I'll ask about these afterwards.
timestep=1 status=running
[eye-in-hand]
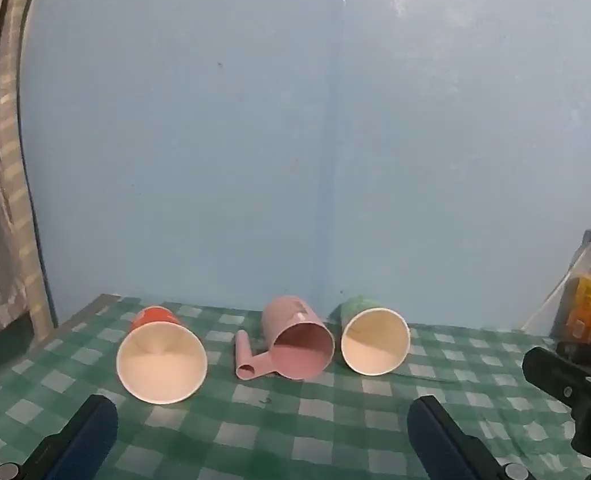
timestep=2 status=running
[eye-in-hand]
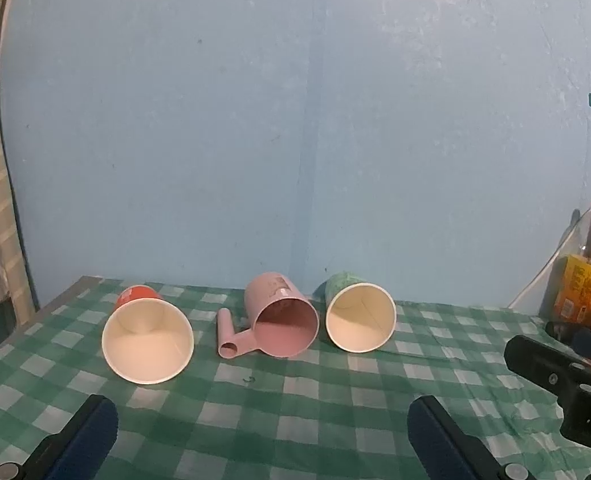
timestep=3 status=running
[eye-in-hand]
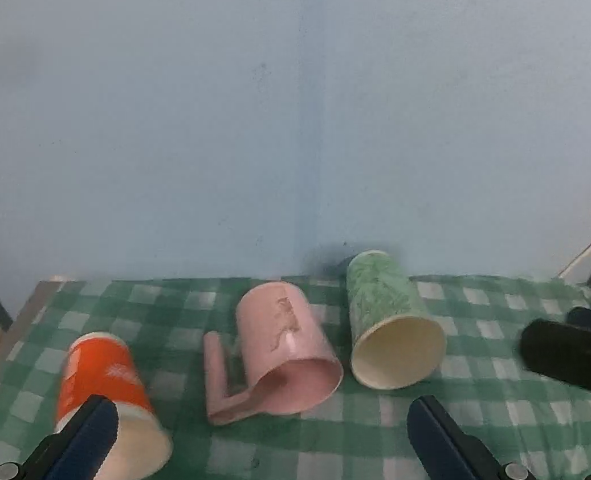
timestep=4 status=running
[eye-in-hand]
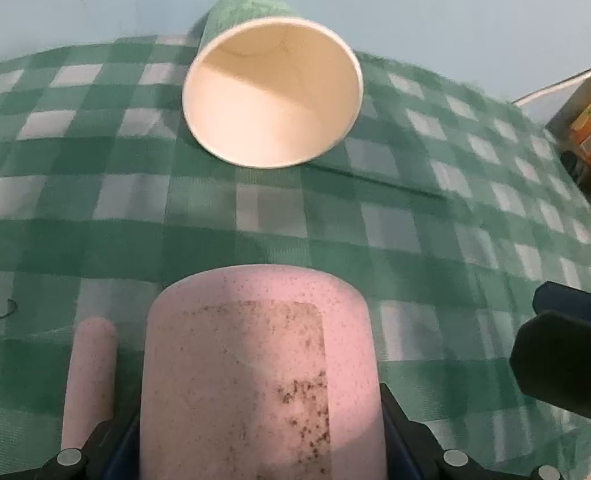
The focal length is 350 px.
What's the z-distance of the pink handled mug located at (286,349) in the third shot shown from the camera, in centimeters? Estimated at 23.9 centimeters.
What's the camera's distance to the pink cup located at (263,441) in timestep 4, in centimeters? Maybe 5.8 centimeters.
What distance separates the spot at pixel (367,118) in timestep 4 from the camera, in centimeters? The camera is 24.8 centimeters from the spot at pixel (367,118) in timestep 4.
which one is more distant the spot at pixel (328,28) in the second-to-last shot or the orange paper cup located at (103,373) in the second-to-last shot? My answer is the spot at pixel (328,28) in the second-to-last shot.
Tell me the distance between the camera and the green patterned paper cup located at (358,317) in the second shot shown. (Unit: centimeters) The camera is 44.3 centimeters from the green patterned paper cup located at (358,317) in the second shot shown.
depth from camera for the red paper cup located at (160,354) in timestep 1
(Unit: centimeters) Depth: 32.8 centimeters.
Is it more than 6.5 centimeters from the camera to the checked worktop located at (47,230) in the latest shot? Yep
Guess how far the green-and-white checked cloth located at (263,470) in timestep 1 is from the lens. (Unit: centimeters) 23.7 centimeters from the camera.
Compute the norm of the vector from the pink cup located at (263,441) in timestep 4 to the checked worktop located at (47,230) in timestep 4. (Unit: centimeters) Roughly 14.4 centimeters in a straight line.
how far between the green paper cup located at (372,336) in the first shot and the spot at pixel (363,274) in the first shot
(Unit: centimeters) The distance is about 12.8 centimeters.
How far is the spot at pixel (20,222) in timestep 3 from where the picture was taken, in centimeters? The depth is 34.9 centimeters.
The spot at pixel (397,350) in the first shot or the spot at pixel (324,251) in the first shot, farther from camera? The spot at pixel (324,251) in the first shot.
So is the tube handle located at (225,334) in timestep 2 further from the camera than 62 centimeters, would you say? Nope
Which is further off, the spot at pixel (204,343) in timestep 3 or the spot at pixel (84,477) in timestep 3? I'd go with the spot at pixel (204,343) in timestep 3.
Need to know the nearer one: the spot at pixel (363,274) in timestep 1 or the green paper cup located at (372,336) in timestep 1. Looks like the green paper cup located at (372,336) in timestep 1.
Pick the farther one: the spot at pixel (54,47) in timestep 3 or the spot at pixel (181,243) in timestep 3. The spot at pixel (181,243) in timestep 3 sits farther back.
